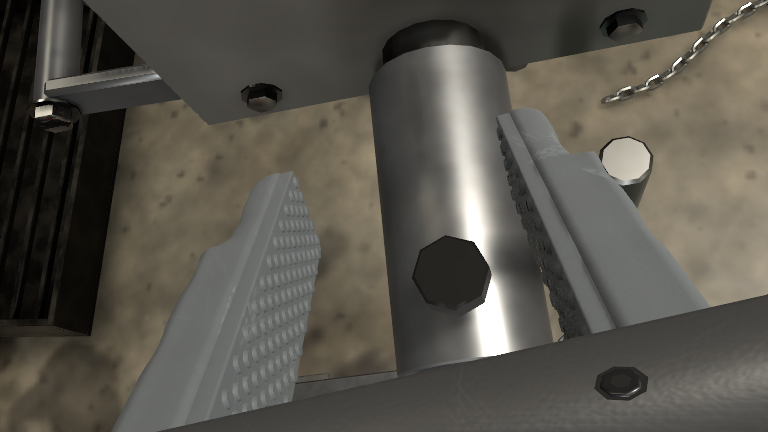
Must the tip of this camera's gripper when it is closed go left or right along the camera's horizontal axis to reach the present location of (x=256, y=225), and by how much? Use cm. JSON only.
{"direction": "left", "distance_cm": 3.3}

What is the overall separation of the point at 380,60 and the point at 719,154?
0.953 meters

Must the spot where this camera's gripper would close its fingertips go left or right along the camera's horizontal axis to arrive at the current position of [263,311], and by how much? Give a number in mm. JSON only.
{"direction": "left", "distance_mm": 28}

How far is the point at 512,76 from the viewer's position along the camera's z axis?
1.291m

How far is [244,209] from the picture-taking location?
16.9cm

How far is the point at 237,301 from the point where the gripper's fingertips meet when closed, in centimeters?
7.0

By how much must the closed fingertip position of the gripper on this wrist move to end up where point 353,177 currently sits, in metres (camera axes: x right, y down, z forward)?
(-0.060, -0.061, 1.107)

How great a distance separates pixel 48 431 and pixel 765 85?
4.451 ft

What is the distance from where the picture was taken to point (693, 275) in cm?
111.6

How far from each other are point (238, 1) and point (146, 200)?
3.639 feet

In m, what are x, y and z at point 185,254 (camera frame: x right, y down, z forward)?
(-0.363, 0.070, 1.314)

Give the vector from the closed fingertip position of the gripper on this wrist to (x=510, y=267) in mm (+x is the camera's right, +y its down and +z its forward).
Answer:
(49, 30, 123)

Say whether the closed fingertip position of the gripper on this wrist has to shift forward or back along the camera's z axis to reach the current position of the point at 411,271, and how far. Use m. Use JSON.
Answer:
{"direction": "forward", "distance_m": 0.130}

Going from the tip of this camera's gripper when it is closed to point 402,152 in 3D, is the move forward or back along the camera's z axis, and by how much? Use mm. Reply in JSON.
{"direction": "forward", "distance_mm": 148}

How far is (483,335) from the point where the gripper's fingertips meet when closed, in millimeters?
128

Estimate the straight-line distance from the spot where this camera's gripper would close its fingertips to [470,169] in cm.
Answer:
14.0

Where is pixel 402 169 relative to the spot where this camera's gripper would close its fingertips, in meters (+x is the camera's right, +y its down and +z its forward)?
(0.003, -0.013, 0.146)

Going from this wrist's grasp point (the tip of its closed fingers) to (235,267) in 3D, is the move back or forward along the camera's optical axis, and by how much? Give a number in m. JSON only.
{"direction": "back", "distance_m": 0.047}

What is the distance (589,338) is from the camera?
74 mm

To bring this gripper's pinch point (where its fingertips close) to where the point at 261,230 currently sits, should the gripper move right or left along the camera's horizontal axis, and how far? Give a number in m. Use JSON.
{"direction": "left", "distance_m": 0.031}
